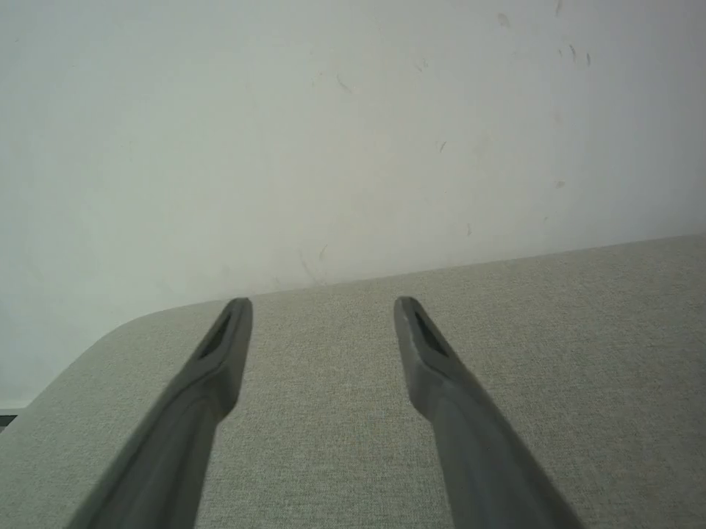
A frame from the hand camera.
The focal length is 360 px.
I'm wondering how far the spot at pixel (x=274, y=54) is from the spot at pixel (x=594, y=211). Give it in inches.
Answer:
18.8
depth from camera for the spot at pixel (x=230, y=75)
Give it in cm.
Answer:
45.6
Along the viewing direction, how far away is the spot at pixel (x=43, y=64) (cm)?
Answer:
46.2
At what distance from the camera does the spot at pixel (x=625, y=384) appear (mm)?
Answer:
231
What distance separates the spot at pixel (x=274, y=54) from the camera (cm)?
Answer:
44.0
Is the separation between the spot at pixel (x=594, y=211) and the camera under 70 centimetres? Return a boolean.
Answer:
True
